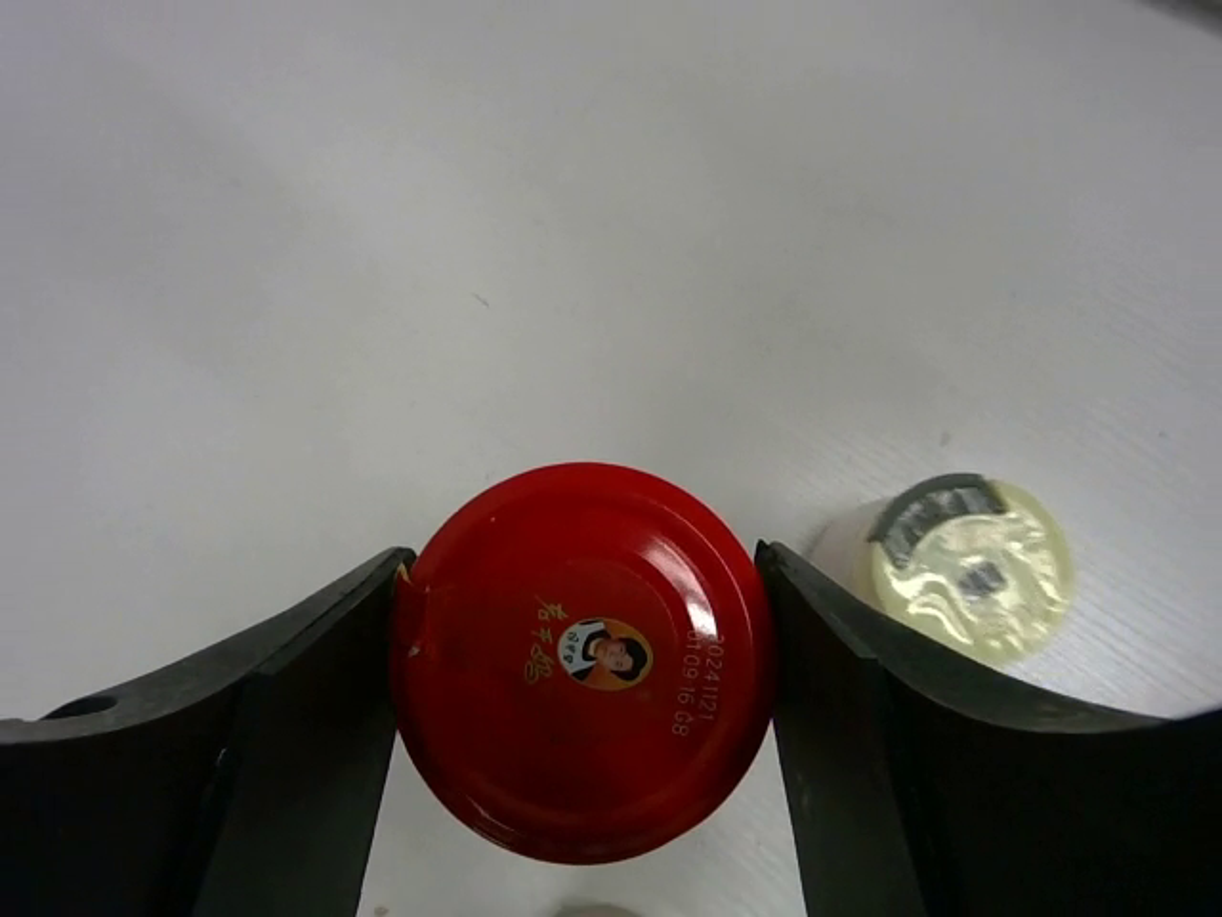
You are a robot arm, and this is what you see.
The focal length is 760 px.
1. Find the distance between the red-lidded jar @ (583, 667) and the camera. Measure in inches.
4.5 inches
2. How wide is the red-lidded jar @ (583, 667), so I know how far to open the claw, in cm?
6.0 centimetres
